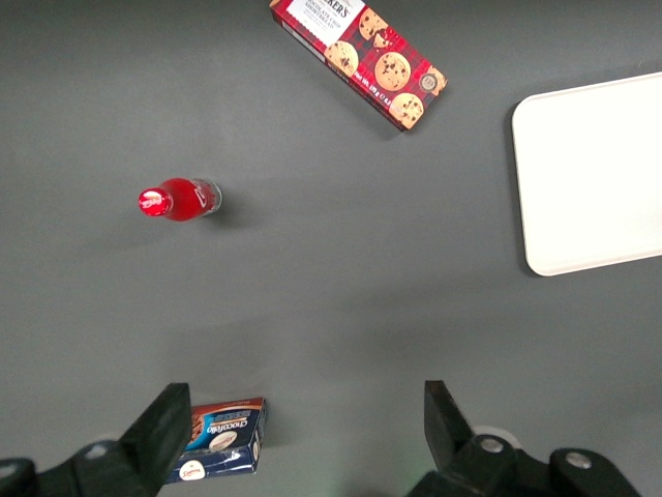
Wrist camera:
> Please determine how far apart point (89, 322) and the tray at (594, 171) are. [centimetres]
approx. 73.3 centimetres
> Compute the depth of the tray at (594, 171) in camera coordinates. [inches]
approx. 21.6 inches
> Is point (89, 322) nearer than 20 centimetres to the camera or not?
no
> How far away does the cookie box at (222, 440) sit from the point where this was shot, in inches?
approx. 19.9 inches
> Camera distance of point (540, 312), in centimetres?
approx. 58.2 centimetres
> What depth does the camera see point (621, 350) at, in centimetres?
approx. 59.8 centimetres
